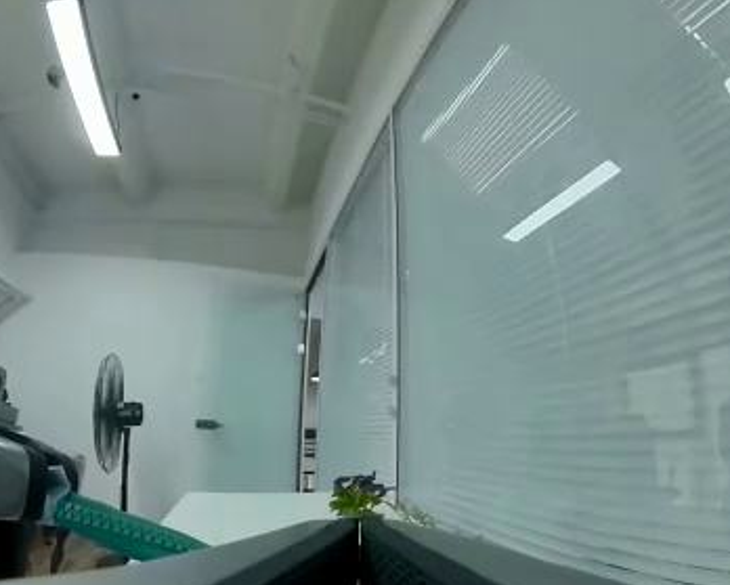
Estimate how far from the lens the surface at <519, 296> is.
About 55.3 centimeters
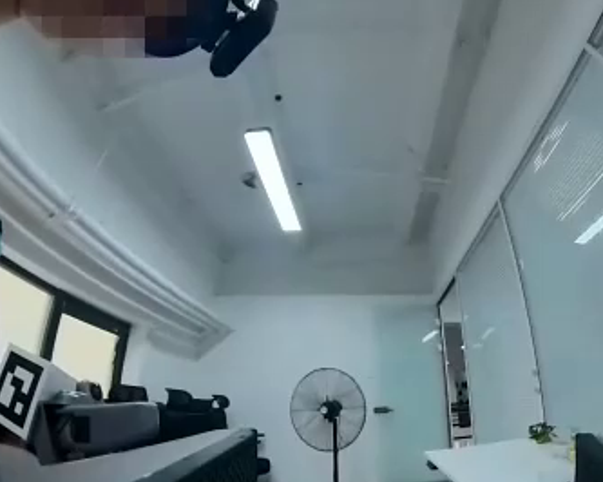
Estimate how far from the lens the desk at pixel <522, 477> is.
About 42.8 centimeters
